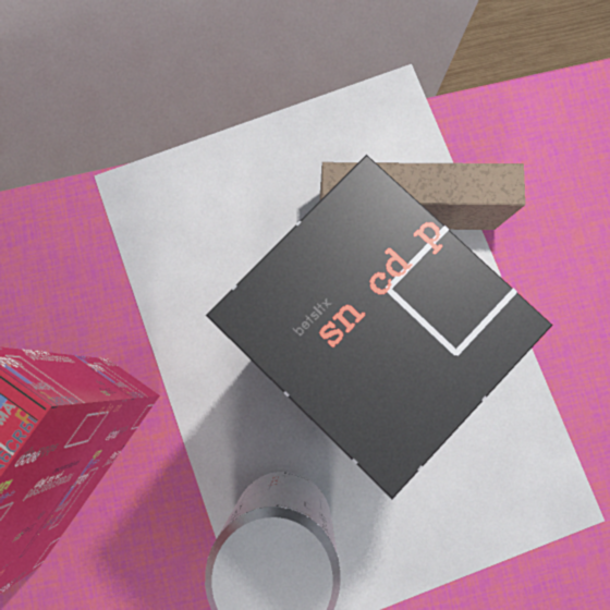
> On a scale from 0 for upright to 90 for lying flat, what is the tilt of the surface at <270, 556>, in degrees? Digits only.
90
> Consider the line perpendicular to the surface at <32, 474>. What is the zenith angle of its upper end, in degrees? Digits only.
90
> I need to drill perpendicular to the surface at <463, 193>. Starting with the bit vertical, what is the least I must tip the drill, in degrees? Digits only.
0
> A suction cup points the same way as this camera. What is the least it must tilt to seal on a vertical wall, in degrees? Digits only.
82
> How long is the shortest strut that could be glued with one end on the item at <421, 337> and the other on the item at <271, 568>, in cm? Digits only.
3.9
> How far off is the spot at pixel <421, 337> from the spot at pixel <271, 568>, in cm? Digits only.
15.3
